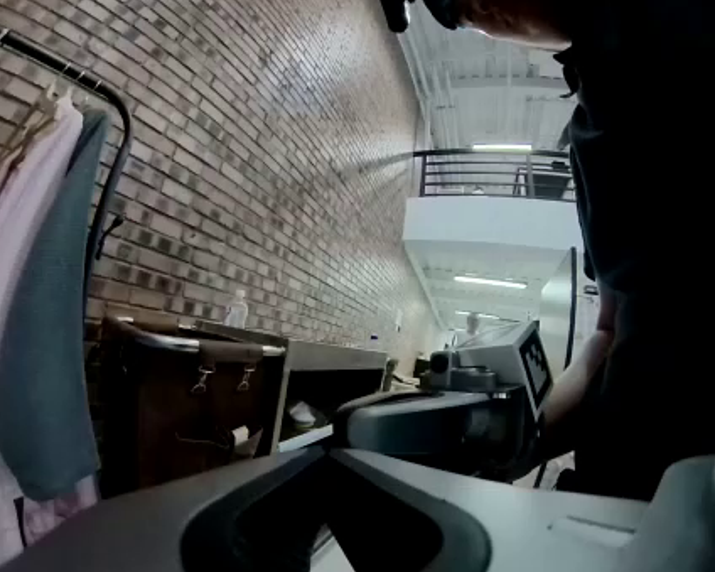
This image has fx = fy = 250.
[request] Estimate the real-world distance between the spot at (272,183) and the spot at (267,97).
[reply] Around 0.43 meters.
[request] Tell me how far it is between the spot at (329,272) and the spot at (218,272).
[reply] Around 0.86 meters.
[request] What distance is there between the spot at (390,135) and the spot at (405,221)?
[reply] Around 1.07 meters.
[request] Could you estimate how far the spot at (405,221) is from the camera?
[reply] Around 3.32 meters.
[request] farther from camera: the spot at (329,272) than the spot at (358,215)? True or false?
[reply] False.
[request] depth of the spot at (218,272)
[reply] Around 0.88 meters.
